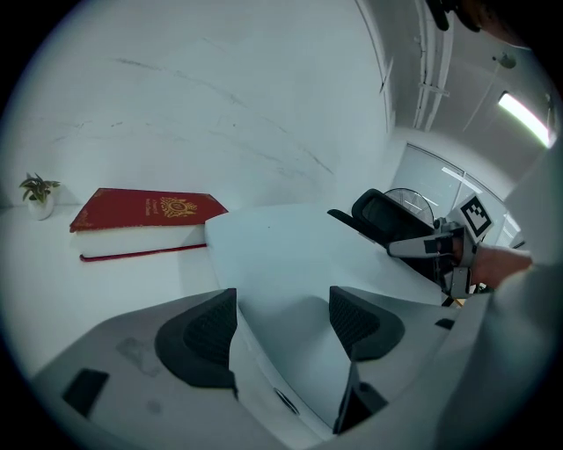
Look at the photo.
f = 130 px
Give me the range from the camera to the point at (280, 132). 15.8 inches.
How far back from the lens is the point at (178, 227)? 6.8 inches.
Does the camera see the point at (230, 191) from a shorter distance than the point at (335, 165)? Yes.
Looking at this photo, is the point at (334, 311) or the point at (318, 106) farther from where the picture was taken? The point at (318, 106).
